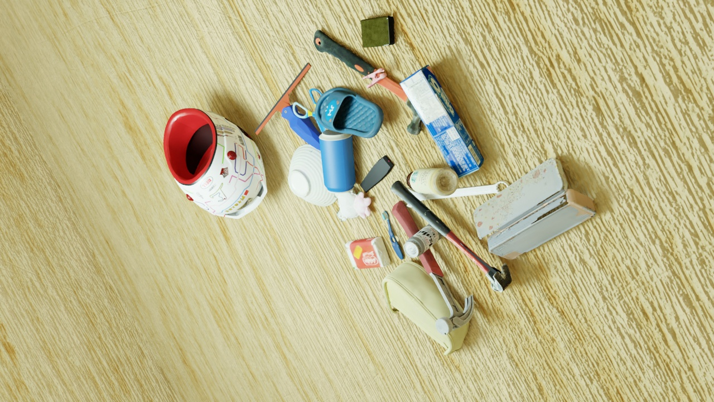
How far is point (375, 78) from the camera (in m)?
1.106
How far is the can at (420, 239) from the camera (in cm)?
114.7
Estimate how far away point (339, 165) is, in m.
1.207
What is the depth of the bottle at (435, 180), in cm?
107.3
